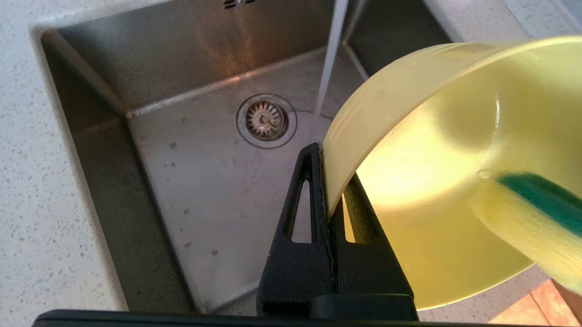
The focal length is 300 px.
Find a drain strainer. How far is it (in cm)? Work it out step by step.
Position in the image: (265, 116)
Endpoints: (237, 121), (296, 121)
Apparent size = 296 − 237 = 59 px
Real size ≈ 11.2 cm
Depth = focal length × real size ÷ apparent size = 300 × 11.2 ÷ 59 = 56.9 cm
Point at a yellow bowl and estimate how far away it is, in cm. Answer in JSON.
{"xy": [465, 112], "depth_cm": 14.7}
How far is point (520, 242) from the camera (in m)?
0.130
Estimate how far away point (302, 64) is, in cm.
60.6
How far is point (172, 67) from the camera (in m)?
0.472
